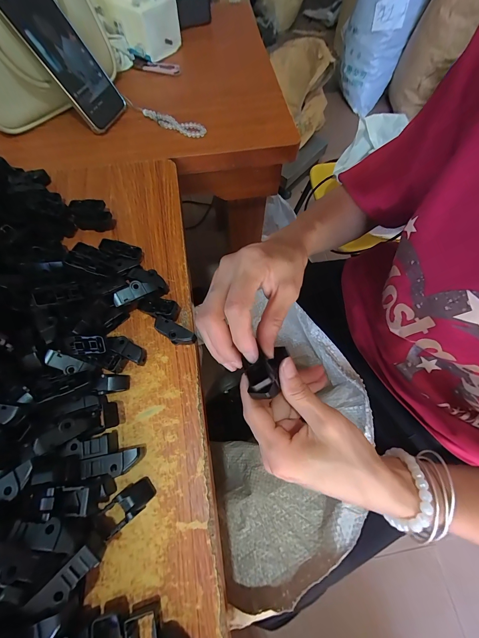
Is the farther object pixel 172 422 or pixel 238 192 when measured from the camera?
pixel 238 192

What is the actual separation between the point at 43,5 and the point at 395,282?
55.6 centimetres

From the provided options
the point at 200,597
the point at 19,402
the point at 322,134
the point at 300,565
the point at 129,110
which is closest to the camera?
the point at 200,597

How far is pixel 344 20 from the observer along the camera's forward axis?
146.6 cm

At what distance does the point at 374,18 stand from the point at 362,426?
61.18 inches

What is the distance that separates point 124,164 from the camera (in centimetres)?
40.2

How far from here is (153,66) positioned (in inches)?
19.63

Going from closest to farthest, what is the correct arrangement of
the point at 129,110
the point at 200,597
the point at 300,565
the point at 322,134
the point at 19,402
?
the point at 200,597
the point at 19,402
the point at 300,565
the point at 129,110
the point at 322,134

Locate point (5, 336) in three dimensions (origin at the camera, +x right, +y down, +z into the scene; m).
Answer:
(-0.213, 0.016, 0.246)

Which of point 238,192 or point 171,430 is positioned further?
point 238,192

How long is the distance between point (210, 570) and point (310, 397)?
6.60 inches

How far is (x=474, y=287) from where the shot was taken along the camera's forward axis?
18.6cm

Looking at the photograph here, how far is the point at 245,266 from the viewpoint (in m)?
0.188

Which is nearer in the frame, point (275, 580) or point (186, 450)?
point (186, 450)

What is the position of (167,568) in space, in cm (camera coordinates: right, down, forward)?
(-5.9, 20.4, 22.1)

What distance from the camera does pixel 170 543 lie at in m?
0.228

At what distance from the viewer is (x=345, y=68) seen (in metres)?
1.225

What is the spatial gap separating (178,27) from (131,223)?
17.48 inches

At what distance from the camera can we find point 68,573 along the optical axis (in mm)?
185

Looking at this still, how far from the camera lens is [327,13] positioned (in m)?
1.583

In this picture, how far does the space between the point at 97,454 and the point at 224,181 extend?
44.2cm

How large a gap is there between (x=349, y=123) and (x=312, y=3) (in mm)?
922

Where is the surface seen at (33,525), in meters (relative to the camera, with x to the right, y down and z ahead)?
(-0.149, 0.149, 0.195)
